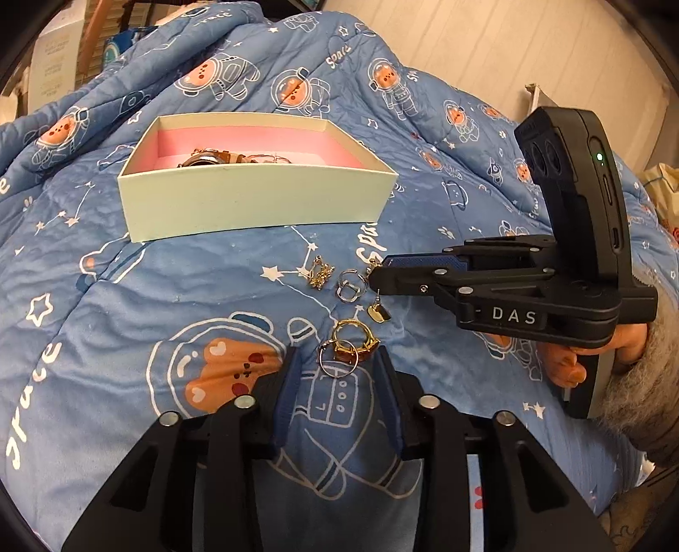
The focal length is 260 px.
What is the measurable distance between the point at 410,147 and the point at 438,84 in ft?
0.74

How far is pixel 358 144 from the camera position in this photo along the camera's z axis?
0.22 meters

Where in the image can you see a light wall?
(509,51)

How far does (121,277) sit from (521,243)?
0.837 ft

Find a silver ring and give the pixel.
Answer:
[349, 289]

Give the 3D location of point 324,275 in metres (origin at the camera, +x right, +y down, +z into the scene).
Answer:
(-0.008, -0.006, 0.159)

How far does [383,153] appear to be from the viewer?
38.9 centimetres

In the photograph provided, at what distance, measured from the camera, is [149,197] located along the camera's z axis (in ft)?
0.38

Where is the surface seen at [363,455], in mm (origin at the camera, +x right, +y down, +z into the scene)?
(10, 70, 91)

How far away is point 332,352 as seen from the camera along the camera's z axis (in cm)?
12.6

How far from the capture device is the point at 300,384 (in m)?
0.11

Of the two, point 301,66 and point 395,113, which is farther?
point 395,113

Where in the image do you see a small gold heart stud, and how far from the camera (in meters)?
(379, 313), 0.155 meters

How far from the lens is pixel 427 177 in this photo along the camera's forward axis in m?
0.36

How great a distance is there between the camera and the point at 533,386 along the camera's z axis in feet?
0.49

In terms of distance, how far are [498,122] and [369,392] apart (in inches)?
29.09

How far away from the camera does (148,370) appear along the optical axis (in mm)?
85

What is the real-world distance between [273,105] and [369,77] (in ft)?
0.66

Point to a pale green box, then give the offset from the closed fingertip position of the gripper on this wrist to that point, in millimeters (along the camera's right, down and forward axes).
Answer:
(251, 204), offset (-57, -88, 26)

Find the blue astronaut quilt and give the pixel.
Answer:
(127, 297)

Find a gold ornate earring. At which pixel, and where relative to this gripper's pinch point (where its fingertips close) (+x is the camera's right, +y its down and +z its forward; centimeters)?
(321, 271), offset (-1.1, -4.3, 3.0)

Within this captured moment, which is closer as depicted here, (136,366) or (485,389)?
(136,366)

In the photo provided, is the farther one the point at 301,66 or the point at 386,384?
the point at 301,66
